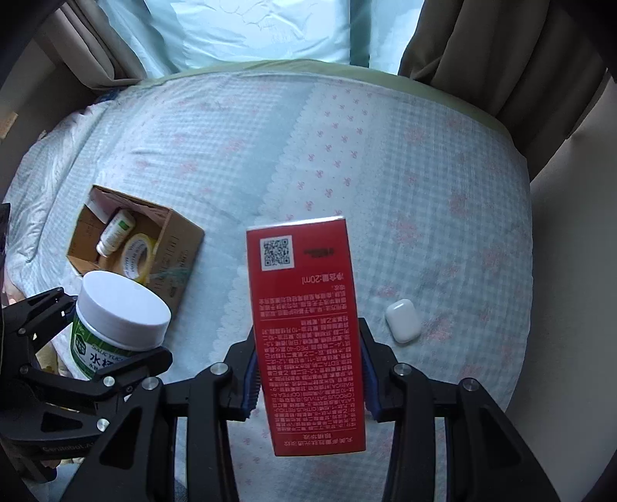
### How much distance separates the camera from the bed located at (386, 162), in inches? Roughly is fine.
15 in

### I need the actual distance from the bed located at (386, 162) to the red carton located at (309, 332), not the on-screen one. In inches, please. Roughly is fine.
15 in

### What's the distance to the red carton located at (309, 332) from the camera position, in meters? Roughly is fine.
0.09 m

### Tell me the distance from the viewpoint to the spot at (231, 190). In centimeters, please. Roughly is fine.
39 cm

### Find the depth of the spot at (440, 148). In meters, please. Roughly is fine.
0.36 m

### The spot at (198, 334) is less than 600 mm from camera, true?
yep

